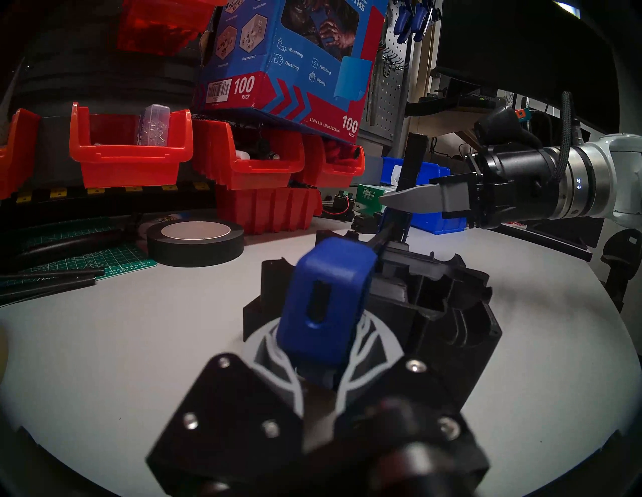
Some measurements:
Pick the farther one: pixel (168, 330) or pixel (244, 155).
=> pixel (244, 155)
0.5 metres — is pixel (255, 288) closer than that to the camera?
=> yes
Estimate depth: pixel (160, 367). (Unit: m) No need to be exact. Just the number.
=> 0.12
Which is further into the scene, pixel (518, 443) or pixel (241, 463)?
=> pixel (518, 443)
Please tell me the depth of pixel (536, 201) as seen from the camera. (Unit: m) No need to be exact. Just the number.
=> 0.20
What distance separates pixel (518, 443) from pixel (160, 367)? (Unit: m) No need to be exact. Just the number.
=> 0.20
